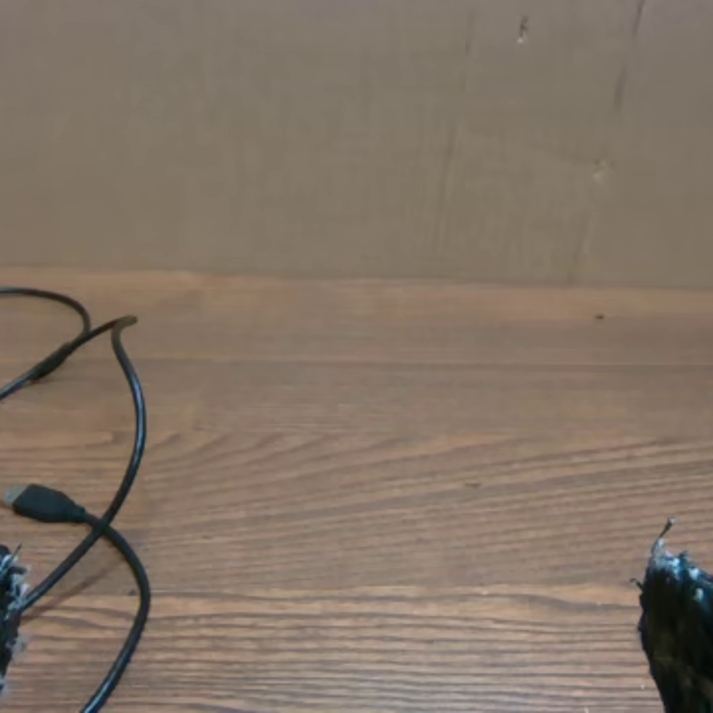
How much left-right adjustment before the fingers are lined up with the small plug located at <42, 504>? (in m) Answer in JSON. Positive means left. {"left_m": 0.151}
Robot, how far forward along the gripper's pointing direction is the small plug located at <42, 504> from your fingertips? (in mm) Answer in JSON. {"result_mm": 189}
